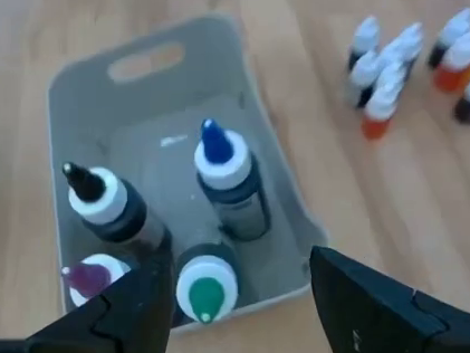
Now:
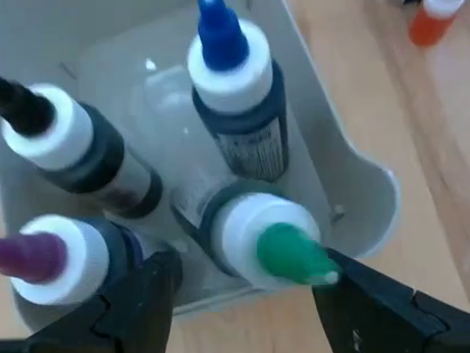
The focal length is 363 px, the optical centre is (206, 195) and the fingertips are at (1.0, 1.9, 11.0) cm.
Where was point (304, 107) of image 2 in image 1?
[280, 184]
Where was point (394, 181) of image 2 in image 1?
[327, 238]
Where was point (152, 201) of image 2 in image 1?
[164, 251]
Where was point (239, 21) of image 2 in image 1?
[227, 134]
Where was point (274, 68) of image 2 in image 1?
[252, 161]
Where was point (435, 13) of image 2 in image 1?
[375, 118]
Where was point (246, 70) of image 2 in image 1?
[231, 163]
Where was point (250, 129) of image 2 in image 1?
[236, 200]
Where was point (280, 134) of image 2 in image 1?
[260, 204]
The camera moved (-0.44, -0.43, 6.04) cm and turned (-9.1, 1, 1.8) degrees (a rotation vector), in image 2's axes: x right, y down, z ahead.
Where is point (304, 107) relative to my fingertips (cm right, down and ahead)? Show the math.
In image 1: (280, 184)
Lens distortion: small
With the camera's turn undone = (280, 184) rotated by (9.1, -1, -1.8) degrees = (273, 123)
Parallax in x = 273 − 304 = -31 px
Pixels from centre = 273 − 206 = 67 px
Depth = (focal length × move right − pixels from centre × move ahead) / parallax = (363 × (-0.44) − 67 × 6.04) / (-31) = (-159.72 − 404.68) / (-31) = -564.4 / (-31) = 18.2 cm
Right of the camera = (x − centre x) × depth / focal length = (304 − 206) × 18.2 / 363 = 4.9 cm
Down from the camera = (y − centre y) × depth / focal length = (107 − 195) × 18.2 / 363 = -4.4 cm
From the fingertips = (right, down, depth) − fingertips = (4.9, -4.4, 18.2) − (1.0, 1.9, 11.0) = (3.9, -6.3, 7.2) cm
Is that point where the fingertips would close? no
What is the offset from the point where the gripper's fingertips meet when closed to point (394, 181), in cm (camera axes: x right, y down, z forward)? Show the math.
In image 1: (327, 238)
Lens distortion: small
With the camera's turn undone = (327, 238) rotated by (9.1, -1, -1.8) degrees = (320, 176)
Parallax in x = 320 − 394 = -74 px
Pixels from centre = 320 − 206 = 114 px
Depth = (focal length × move right − pixels from centre × move ahead) / parallax = (363 × (-0.44) − 114 × 6.04) / (-74) = (-159.72 − 688.56) / (-74) = -848.28 / (-74) = 11.5 cm
Right of the camera = (x − centre x) × depth / focal length = (394 − 206) × 11.5 / 363 = 6.0 cm
Down from the camera = (y − centre y) × depth / focal length = (181 − 195) × 11.5 / 363 = -0.4 cm
From the fingertips = (right, down, depth) − fingertips = (6.0, -0.4, 11.5) − (1.0, 1.9, 11.0) = (5.0, -2.3, 0.5) cm
Is that point where the fingertips would close? no
